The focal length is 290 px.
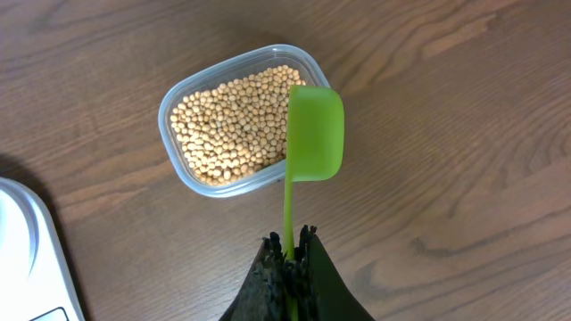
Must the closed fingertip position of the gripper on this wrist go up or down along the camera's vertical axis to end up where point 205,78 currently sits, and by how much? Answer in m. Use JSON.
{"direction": "up", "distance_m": 0.111}

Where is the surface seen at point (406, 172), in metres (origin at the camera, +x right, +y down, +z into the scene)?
(0.142, 0.016, 0.333)

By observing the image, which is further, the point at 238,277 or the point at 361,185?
the point at 361,185

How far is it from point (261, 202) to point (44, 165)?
0.248 m

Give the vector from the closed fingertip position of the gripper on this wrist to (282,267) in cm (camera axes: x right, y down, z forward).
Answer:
(0.0, -0.5, -1.5)

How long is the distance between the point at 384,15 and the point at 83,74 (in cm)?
38.1

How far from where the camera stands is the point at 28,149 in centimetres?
32.4

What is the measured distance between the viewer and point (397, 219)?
1.059 ft

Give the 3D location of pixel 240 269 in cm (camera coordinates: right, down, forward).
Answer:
(-4.5, 11.8, 30.8)

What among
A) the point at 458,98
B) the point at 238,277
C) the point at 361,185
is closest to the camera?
the point at 238,277

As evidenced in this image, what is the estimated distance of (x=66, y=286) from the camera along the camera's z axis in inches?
11.07

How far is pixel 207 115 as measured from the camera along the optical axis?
284mm

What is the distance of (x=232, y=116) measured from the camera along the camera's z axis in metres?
0.285

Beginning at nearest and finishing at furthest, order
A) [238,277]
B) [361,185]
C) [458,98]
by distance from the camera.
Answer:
1. [238,277]
2. [361,185]
3. [458,98]

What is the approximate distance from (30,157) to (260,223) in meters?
0.270

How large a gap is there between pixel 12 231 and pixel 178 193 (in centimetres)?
15.2

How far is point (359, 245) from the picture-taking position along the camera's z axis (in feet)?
1.038

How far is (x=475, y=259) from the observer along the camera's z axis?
317mm

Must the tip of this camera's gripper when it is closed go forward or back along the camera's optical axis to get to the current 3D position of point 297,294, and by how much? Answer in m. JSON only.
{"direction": "back", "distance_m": 0.028}

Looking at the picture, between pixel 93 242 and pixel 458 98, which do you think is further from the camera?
pixel 458 98

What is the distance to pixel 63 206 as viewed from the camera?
31.4cm

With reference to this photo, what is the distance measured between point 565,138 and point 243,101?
386 millimetres

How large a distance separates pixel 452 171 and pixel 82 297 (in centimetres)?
42.7

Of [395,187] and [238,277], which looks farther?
[395,187]

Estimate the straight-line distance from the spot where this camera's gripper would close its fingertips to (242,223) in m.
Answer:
0.229

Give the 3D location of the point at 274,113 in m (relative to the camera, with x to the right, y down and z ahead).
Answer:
(-0.008, -0.046, 0.292)

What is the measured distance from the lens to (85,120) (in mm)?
333
